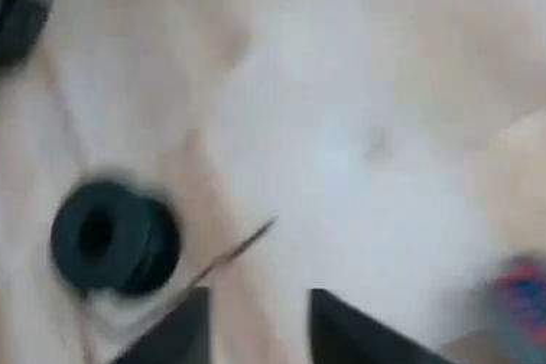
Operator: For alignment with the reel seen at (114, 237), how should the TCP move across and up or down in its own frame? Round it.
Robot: 0.06 m left / 0.03 m down
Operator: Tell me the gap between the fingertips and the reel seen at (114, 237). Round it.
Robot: 0.15 m
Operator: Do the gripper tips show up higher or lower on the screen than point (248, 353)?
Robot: higher
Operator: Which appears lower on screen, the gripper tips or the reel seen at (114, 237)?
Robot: the gripper tips
